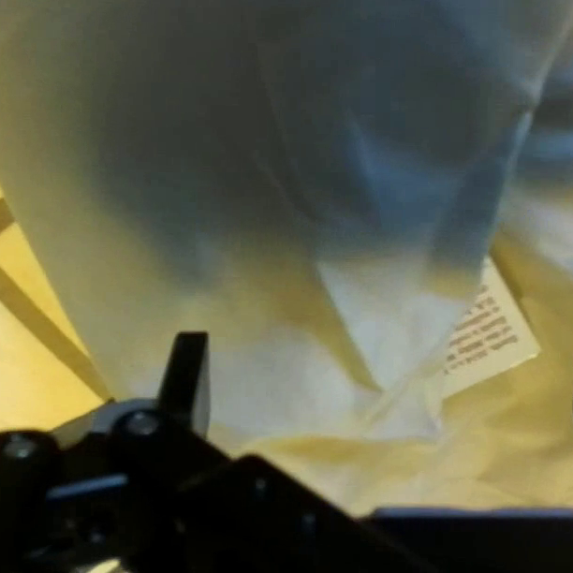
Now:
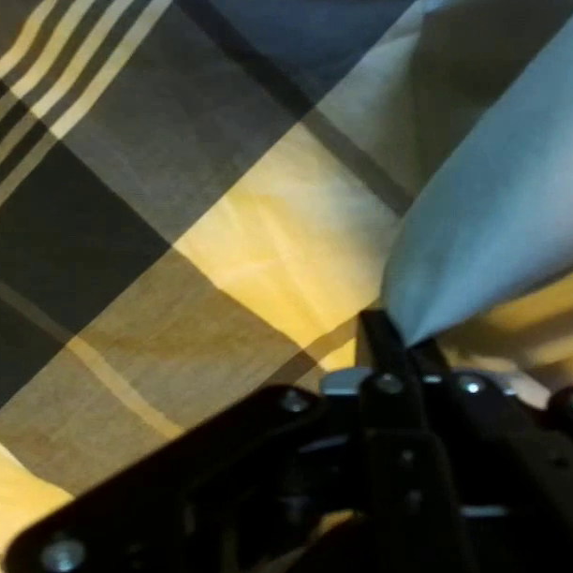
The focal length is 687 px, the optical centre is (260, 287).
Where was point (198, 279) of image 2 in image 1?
out of view
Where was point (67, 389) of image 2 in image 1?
out of view
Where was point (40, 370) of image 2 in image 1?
out of view
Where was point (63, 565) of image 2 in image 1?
on the gripper
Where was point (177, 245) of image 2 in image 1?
out of view
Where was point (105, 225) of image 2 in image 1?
out of view
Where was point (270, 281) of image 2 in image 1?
out of view
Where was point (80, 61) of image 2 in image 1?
out of view
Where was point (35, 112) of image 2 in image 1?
out of view
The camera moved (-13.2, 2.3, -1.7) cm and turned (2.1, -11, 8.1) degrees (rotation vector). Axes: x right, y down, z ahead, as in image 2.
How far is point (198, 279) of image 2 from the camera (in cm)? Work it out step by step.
Match in image 1: out of view, so can't triangulate
Depth by eye ≈ 29.2 cm
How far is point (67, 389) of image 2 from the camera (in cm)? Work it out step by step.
Match in image 1: out of view, so can't triangulate
Depth by eye ≈ 33.0 cm
